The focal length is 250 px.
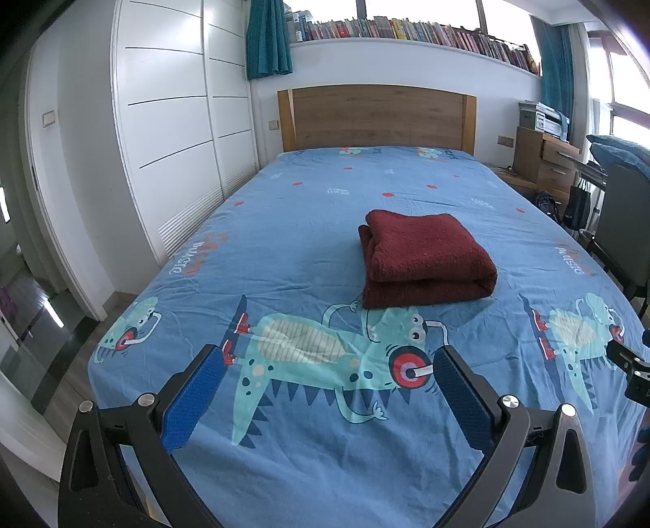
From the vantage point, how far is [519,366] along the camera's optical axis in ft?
0.840

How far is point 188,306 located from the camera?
40.2 cm

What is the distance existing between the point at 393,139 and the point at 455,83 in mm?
746

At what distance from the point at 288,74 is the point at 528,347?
216.4cm

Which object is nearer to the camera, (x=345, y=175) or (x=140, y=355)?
(x=140, y=355)

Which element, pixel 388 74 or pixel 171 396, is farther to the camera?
pixel 388 74

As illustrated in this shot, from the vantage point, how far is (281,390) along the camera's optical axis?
0.877 feet

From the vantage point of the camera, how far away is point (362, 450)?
0.206 m

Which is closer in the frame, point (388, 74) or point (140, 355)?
point (140, 355)

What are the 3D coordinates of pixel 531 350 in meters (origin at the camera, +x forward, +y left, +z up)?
(0.270, -0.313, -0.120)

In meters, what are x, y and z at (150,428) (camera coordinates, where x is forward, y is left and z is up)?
(0.050, 0.053, -0.047)

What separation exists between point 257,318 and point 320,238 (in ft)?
0.844

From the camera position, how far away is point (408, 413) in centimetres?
23.1

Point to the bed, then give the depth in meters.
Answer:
[284,211], 0.708 meters

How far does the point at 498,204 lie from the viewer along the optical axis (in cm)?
73.1

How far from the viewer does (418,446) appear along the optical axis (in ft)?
0.660

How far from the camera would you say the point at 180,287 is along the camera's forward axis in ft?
1.476

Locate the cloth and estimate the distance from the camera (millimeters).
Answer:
(427, 260), 345 millimeters

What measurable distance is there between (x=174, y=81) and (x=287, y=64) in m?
0.996
